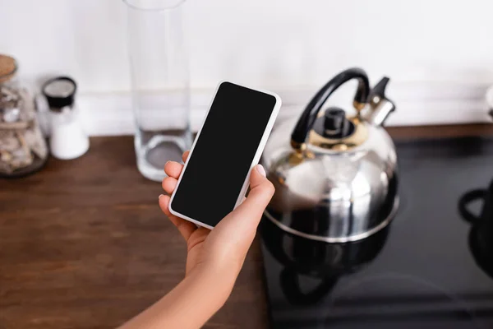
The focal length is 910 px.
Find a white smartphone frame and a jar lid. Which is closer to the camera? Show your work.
White smartphone frame: pixel (253, 161), depth: about 95.1 cm
Jar lid: pixel (60, 92), depth: about 114.6 cm
Comparison: 95.1 < 114.6
Closer to the camera: white smartphone frame
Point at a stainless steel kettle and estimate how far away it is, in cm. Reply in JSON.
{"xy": [334, 167], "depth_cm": 103.8}
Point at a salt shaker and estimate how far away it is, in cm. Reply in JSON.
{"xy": [64, 119], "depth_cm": 117.2}
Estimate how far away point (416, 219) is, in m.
1.112
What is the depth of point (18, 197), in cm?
114.6
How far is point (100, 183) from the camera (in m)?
1.170
